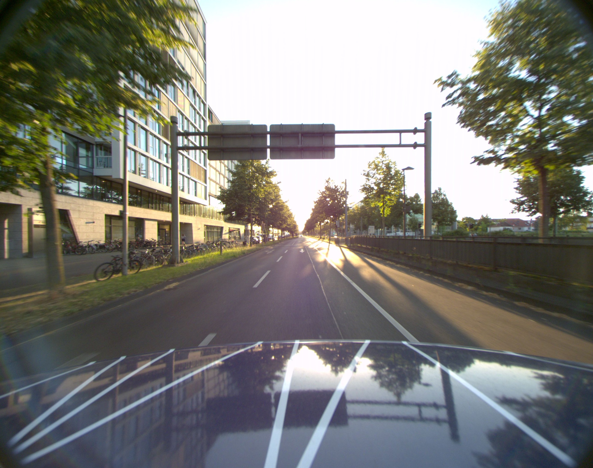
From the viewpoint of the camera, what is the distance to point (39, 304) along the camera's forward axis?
488 centimetres

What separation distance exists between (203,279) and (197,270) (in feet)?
5.08

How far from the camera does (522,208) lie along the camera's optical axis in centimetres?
2623

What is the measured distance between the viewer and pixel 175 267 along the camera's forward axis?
1009cm

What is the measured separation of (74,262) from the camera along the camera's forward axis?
13599 millimetres

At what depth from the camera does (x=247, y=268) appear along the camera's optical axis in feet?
35.2

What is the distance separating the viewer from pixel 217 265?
1128 centimetres

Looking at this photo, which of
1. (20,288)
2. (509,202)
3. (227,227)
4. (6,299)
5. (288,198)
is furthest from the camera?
(227,227)

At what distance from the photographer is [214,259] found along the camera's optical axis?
1293 cm

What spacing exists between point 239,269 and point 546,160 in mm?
10888

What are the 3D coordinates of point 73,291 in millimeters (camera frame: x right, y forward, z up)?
(-6950, 6443, -1705)

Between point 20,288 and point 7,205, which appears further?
point 7,205

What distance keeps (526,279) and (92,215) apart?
27.9m

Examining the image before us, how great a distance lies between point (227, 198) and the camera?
74.1 feet

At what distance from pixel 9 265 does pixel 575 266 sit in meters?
23.2

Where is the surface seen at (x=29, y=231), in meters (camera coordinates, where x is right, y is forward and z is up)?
(-18.25, 14.18, 0.33)

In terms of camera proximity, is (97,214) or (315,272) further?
(97,214)

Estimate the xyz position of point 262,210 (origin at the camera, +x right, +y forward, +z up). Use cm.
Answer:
(-548, 3292, 410)

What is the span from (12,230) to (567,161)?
2689cm

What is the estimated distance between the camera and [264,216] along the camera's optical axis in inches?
1289

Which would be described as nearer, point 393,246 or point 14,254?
point 393,246

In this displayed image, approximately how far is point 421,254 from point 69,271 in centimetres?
1718

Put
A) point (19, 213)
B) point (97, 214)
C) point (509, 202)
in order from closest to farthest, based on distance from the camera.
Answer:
point (19, 213)
point (97, 214)
point (509, 202)
